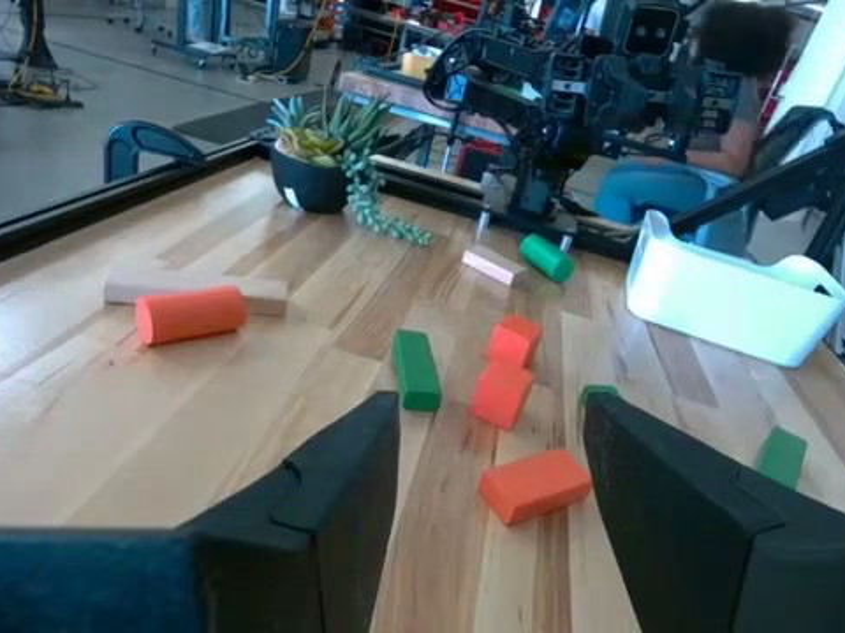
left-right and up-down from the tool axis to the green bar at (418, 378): left: 0.032 meters, then down: 0.107 meters
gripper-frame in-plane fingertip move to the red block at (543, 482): right: 0.040 meters, then down: 0.135 meters
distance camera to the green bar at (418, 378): 0.374 meters
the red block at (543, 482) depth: 0.314 meters
